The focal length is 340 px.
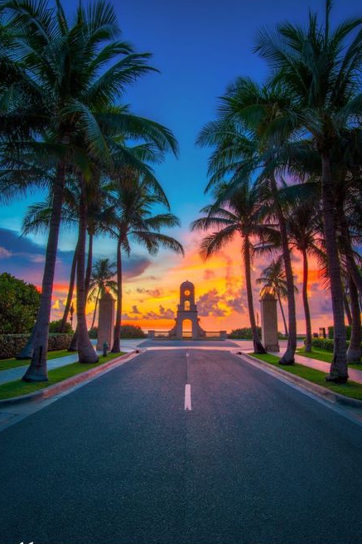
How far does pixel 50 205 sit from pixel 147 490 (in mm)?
18273

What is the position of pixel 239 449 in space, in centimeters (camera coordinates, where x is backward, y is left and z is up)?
(-494, -85, -255)

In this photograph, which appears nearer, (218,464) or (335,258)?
(218,464)

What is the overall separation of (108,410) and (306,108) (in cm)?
1070

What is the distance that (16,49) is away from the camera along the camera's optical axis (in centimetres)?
1045

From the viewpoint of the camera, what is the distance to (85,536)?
2892mm

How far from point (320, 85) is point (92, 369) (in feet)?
41.8

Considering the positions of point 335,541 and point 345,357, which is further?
point 345,357

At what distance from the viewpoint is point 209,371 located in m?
13.0

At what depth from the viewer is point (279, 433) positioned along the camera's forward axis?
5704 millimetres

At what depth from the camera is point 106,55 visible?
1150 centimetres

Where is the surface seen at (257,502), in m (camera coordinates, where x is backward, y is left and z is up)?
(-3.48, -0.77, -2.33)

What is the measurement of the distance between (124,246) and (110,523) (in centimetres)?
1997

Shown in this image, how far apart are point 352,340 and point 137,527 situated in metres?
16.0

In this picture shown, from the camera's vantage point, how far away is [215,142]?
15603 millimetres

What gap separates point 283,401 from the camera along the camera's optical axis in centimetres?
806

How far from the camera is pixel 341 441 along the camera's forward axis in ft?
17.8

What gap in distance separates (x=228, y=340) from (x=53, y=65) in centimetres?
3568

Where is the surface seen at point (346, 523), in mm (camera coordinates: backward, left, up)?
(-3121, -1500, -2277)

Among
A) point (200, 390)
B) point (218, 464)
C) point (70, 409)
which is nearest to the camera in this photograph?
point (218, 464)

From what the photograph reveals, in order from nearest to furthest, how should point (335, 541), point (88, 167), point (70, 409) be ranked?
1. point (335, 541)
2. point (70, 409)
3. point (88, 167)

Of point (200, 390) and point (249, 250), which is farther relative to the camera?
point (249, 250)

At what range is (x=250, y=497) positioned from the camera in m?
3.56
